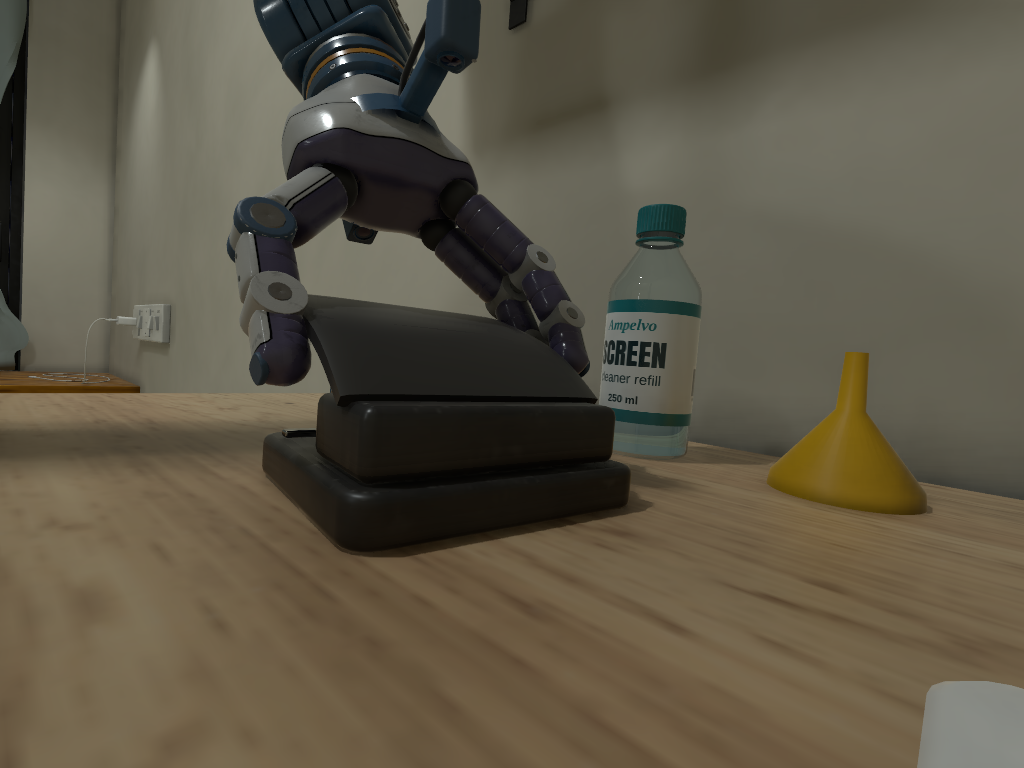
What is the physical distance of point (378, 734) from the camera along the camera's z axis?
2.87 inches

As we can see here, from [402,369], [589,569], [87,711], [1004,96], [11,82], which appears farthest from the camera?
[11,82]

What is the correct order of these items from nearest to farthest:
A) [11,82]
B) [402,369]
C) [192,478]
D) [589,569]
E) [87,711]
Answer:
[87,711]
[589,569]
[402,369]
[192,478]
[11,82]

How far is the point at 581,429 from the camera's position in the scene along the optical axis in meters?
0.19

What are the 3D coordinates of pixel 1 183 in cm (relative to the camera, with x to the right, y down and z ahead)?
(-189.4, -74.4, 191.0)

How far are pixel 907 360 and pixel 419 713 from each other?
354 millimetres

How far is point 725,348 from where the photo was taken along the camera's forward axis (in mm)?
390

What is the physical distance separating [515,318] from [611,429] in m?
0.09

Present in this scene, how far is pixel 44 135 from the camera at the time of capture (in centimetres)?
188.5

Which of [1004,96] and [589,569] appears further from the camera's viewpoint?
[1004,96]

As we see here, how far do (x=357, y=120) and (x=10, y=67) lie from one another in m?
2.45

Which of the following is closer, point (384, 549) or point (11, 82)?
point (384, 549)

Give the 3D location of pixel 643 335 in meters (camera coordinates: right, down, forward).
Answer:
(0.076, -0.028, 0.297)

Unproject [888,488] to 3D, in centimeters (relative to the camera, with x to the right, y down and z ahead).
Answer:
(16.2, 4.5, 22.2)

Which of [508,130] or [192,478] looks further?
[508,130]

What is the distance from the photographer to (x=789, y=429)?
0.36 metres

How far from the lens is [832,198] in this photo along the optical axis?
0.34 meters

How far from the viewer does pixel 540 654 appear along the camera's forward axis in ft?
0.31

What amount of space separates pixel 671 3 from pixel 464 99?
258 millimetres

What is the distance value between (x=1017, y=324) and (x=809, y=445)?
15.1cm

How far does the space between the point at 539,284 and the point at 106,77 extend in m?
2.62

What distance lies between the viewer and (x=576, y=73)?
0.49 metres

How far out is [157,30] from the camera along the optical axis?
160.7 cm
